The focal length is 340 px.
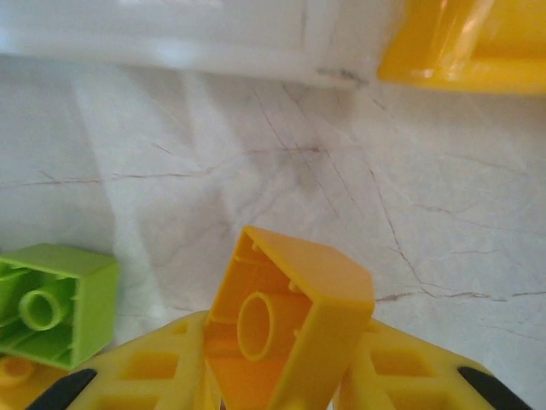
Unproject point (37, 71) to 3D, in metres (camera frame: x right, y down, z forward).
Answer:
(-0.083, -0.048, 0.119)

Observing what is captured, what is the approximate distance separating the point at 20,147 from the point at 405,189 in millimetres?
138

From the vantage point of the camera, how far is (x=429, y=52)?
2.47 inches

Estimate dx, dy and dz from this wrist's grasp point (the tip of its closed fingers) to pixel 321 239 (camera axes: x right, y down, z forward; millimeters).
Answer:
(16, -24, 17)

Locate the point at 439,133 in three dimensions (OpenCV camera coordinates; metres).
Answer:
(0.051, -0.022, 0.100)

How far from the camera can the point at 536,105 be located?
0.095 meters

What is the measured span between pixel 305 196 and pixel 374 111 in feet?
0.110

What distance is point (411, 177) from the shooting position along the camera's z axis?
103mm

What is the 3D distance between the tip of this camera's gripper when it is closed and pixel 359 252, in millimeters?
38

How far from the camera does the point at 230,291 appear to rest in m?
0.083

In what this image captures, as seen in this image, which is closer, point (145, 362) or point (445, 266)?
point (145, 362)

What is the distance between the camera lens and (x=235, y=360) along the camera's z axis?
3.12 inches

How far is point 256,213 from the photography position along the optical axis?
112 mm

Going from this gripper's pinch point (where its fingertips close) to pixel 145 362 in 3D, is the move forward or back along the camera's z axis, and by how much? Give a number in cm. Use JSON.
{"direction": "back", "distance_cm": 2.6}

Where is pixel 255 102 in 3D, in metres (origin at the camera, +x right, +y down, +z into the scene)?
(-0.004, -0.033, 0.108)

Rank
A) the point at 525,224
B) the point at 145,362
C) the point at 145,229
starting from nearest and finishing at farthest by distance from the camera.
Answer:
the point at 145,362 → the point at 525,224 → the point at 145,229

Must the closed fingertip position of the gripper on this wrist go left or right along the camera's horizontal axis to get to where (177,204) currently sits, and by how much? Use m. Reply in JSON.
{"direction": "left", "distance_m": 0.033}

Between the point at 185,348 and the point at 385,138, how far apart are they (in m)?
0.080

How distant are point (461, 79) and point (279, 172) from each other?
5.7 cm

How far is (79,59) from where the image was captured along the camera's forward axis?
3.29 inches

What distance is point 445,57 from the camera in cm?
6.3

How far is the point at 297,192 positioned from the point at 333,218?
0.56 inches

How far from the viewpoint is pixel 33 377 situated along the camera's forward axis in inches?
4.28

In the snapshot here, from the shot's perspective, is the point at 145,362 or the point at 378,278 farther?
the point at 378,278

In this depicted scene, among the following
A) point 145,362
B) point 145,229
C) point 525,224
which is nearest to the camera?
point 145,362

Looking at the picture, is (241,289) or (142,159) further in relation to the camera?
(142,159)
